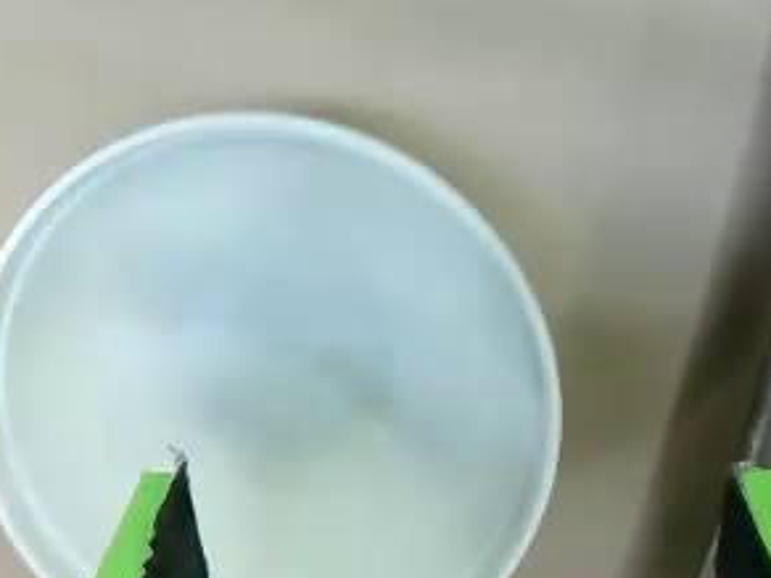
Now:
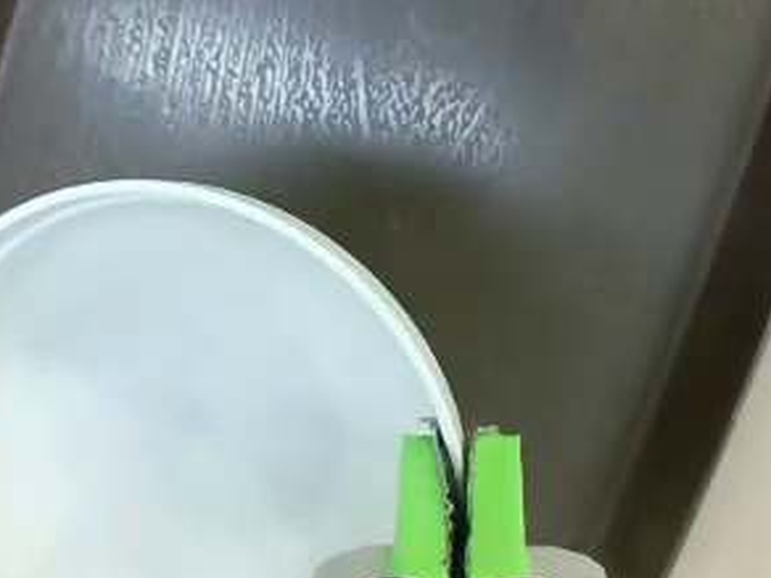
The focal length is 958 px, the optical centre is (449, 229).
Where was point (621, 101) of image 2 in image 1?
out of view
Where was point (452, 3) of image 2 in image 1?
out of view
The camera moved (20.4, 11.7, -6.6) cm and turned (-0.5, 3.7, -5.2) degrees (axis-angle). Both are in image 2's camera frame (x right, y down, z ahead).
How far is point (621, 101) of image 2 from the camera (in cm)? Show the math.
Same point in image 1: out of view, so can't triangulate
Depth by eye ≈ 30.5 cm
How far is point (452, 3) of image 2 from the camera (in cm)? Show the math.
Same point in image 1: out of view, so can't triangulate
Depth by eye ≈ 29.6 cm
